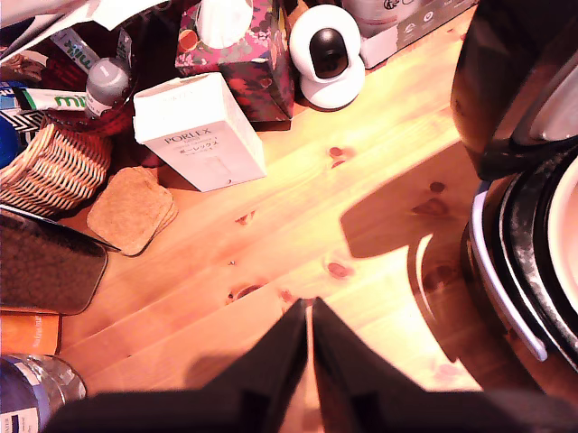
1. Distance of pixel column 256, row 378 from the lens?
84 mm.
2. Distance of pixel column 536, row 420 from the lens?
51 mm.
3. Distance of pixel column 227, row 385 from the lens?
82 mm.
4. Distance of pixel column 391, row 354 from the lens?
294 mm.
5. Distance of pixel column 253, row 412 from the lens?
62 mm.
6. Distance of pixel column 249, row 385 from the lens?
81 mm.
